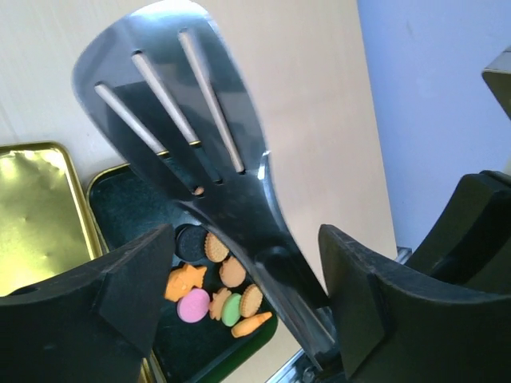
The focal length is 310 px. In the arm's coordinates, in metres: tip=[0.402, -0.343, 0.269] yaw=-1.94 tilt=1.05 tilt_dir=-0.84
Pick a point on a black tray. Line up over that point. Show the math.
Black tray: at (120, 200)
Going straight down, the gripper lands at: (245, 230)
Error right in the picture ≈ 0.006 m, ignoring height (the point only appears left of the landing spot because of the viewpoint)
Error up in the picture ≈ 0.011 m
Picture right, in the arm's axes = (cos(yaw), sin(yaw)) = (cos(-1.94), sin(-1.94)) = (-0.361, -0.933)
Picture up, in the arm's axes = (-sin(yaw), cos(yaw)) = (0.933, -0.361)
Move = error right × picture right + error up × picture up = 0.006 × (-0.361, -0.933) + 0.011 × (0.933, -0.361) = (0.008, -0.010) m
Goal = tip + move = (0.402, -0.343) + (0.008, -0.010) = (0.410, -0.353) m
Distance to move = √(0.008² + (-0.010)²) = 0.013 m
Lined up before the move (within 0.02 m)? 0.013 < 0.02, so yes
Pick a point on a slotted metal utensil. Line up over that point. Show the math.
Slotted metal utensil: at (200, 152)
Going straight down, the gripper lands at: (245, 230)
Error right in the picture ≈ -0.037 m
Error up in the picture ≈ 0.031 m
Picture right, in the arm's axes = (cos(yaw), sin(yaw)) = (cos(-1.94), sin(-1.94)) = (-0.361, -0.933)
Picture up, in the arm's axes = (-sin(yaw), cos(yaw)) = (0.933, -0.361)
Move = error right × picture right + error up × picture up = -0.037 × (-0.361, -0.933) + 0.031 × (0.933, -0.361) = (0.042, 0.023) m
Goal = tip + move = (0.402, -0.343) + (0.042, 0.023) = (0.444, -0.320) m
Distance to move = √(0.042² + 0.023²) = 0.048 m
Lined up before the move (within 0.02 m)? 0.048 ≥ 0.02, so no
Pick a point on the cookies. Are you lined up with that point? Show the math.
Cookies: at (219, 302)
Going straight down, the gripper lands at: (245, 230)
Error right in the picture ≈ 0.124 m, ignoring height (the point only appears left of the landing spot because of the viewpoint)
Error up in the picture ≈ -0.127 m
Picture right, in the arm's axes = (cos(yaw), sin(yaw)) = (cos(-1.94), sin(-1.94)) = (-0.361, -0.933)
Picture up, in the arm's axes = (-sin(yaw), cos(yaw)) = (0.933, -0.361)
Move = error right × picture right + error up × picture up = 0.124 × (-0.361, -0.933) + (-0.127) × (0.933, -0.361) = (-0.163, -0.070) m
Goal = tip + move = (0.402, -0.343) + (-0.163, -0.070) = (0.239, -0.413) m
Distance to move = √((-0.163)² + (-0.070)²) = 0.177 m
Lined up (within 0.02 m)? 0.177 ≥ 0.02, so no
